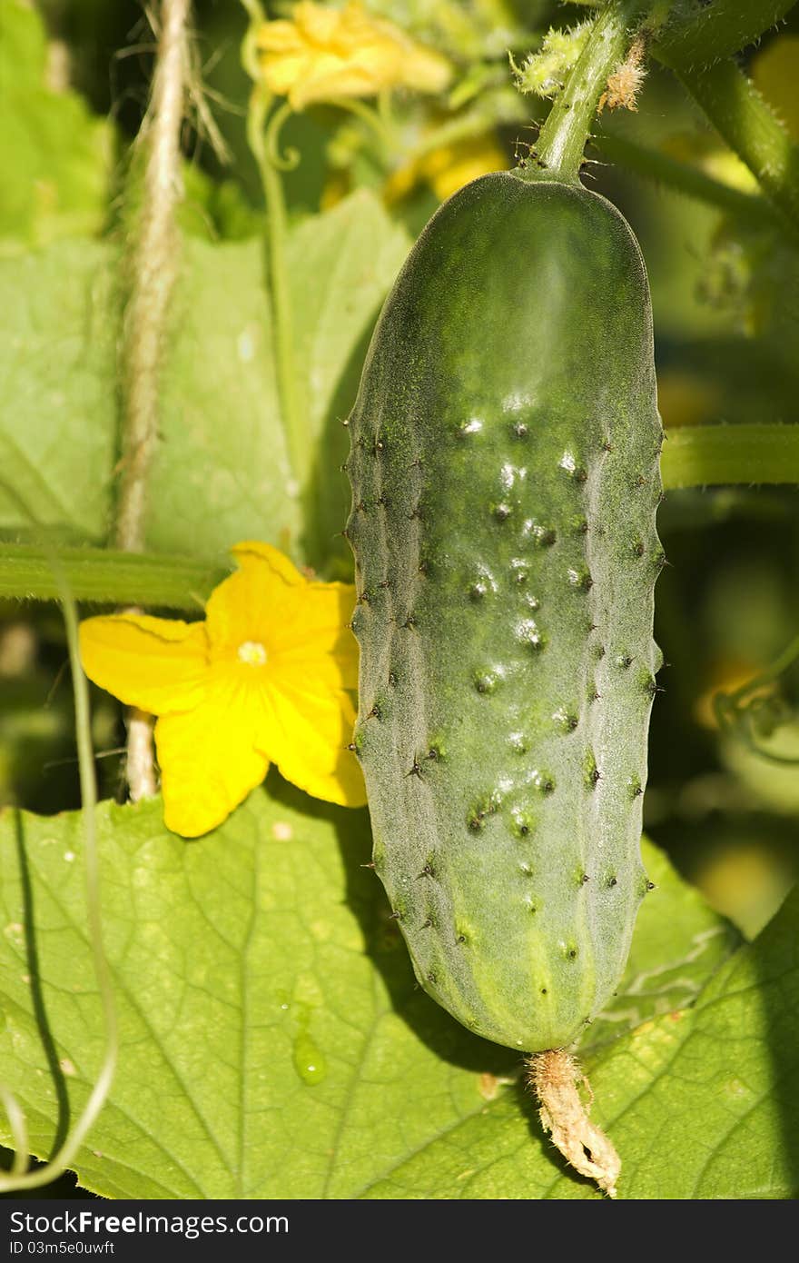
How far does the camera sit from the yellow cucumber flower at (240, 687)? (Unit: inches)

Approximately 12.4 in

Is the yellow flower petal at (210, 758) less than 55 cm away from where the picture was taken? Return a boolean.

True

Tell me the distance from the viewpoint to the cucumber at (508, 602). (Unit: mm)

Approximately 273 mm

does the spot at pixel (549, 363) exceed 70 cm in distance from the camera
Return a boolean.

False

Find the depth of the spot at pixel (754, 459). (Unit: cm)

Approximately 31.1 cm

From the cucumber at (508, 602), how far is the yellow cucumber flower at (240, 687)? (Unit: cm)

Approximately 5.8 cm

